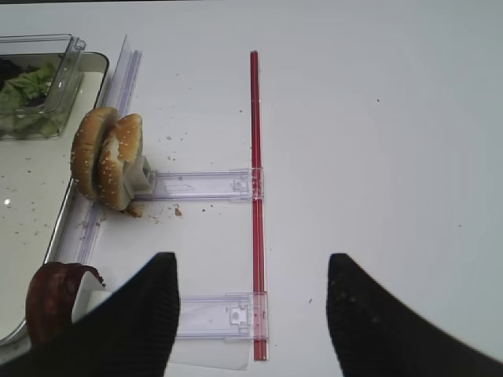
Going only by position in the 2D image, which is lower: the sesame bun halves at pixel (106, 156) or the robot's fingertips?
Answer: The robot's fingertips.
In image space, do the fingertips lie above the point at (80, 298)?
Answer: Yes.
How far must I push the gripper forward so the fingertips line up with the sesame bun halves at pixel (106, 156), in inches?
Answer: 7.8 inches.
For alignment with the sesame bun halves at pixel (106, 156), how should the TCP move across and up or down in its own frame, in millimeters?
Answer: Left by 120 millimeters, down by 33 millimeters.
